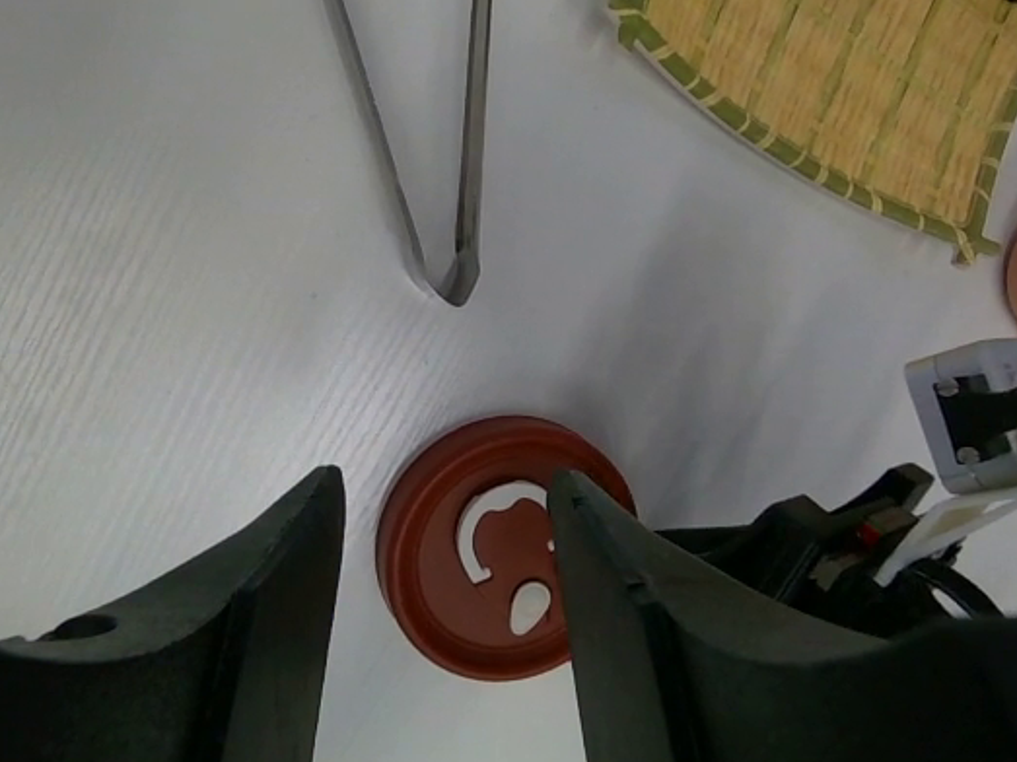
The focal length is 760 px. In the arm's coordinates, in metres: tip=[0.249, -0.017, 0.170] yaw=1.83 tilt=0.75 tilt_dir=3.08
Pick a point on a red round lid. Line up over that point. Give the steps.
Red round lid: at (465, 539)
Going straight down, the gripper lands at: (344, 377)
Offset right in the picture ≈ 0.046 m
Offset up in the picture ≈ -0.066 m
Picture right, in the arm's axes = (cos(yaw), sin(yaw)) = (cos(1.83), sin(1.83)) = (-0.256, 0.967)
Picture up, in the arm's axes = (-sin(yaw), cos(yaw)) = (-0.967, -0.256)
Move = offset right × picture right + offset up × picture up = 0.046 × (-0.256, 0.967) + (-0.066) × (-0.967, -0.256) = (0.052, 0.061) m
Target = tip + move = (0.249, -0.017) + (0.052, 0.061) = (0.301, 0.044) m
Distance to move = √(0.052² + 0.061²) = 0.080 m
Lined up before the move (within 0.02 m)? 0.080 ≥ 0.02, so no
